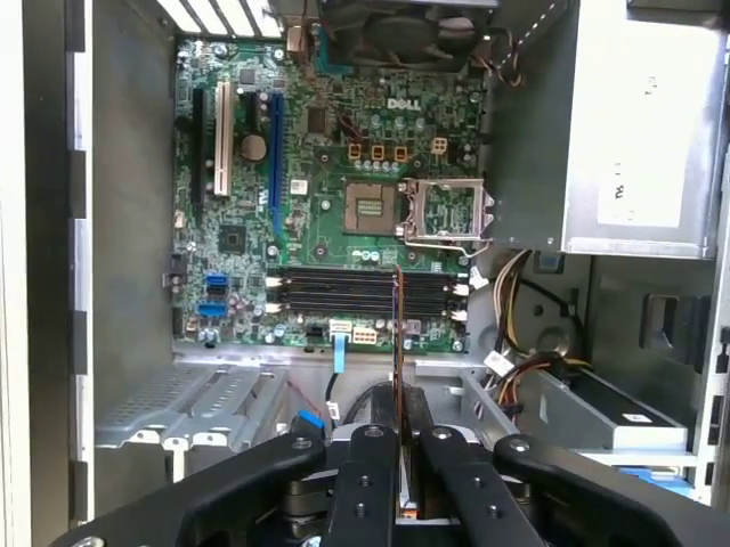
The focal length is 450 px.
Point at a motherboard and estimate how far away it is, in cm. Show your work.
Pixel: (315, 164)
Endpoints: (175, 191), (483, 204)
Size in pixels = sqrt((483 - 175)**2 + (204 - 191)**2) = 308 px
Physical size ~ 24.6 cm
Distance = focal length * physical size / size in pixels = 450 * 24.6 / 308 = 35.9 cm
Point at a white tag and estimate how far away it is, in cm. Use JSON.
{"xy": [497, 364], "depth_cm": 35.9}
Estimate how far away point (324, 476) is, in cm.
10.4
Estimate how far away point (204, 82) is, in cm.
35.6
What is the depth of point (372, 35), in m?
0.266
